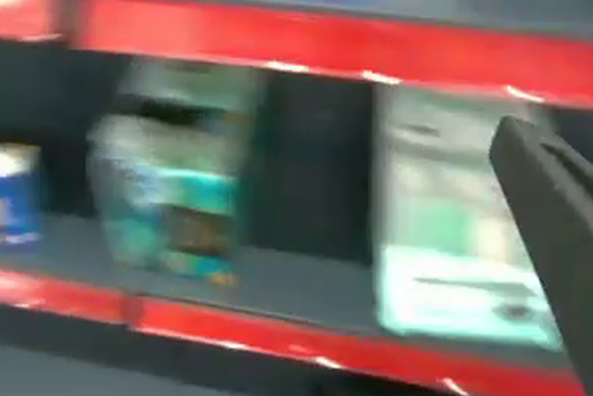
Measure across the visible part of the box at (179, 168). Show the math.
Real size ≈ 14.5 cm
Opposite edges: (93, 156), (238, 177)
Size in the image = sqrt((238 - 93)^2 + (177 - 156)^2) = 147 px
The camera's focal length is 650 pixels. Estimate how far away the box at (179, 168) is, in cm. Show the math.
Distance from the camera = focal length * real size / size in the image = 650 * 14.5 / 147 = 64.1 cm
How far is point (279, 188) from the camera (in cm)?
85.8
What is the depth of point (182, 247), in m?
0.712
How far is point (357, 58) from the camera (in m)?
0.439
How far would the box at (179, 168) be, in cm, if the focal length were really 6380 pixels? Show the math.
Distance from the camera = focal length * real size / size in the image = 6380 * 14.5 / 147 = 629.3 cm
